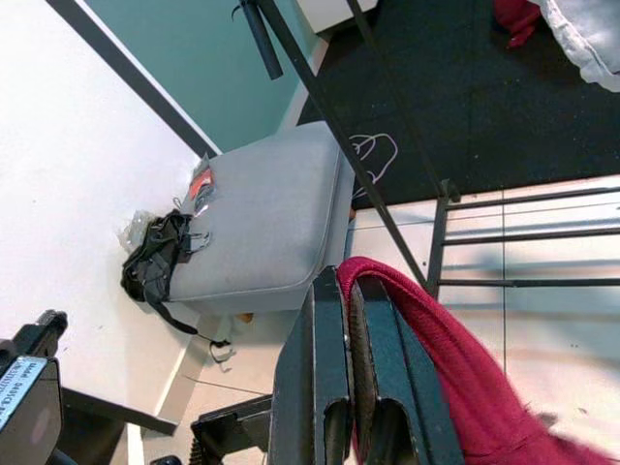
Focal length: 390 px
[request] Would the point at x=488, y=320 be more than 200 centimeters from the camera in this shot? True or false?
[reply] False.
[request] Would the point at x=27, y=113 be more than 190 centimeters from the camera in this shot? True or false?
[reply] False.
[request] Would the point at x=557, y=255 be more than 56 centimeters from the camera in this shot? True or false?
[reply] True.
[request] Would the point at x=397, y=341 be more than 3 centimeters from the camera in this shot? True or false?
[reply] True.
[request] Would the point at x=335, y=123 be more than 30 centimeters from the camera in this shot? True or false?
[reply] True.
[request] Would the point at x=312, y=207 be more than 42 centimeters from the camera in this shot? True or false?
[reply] True.
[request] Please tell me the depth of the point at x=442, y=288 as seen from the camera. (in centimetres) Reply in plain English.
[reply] I'd say 96.8 centimeters.
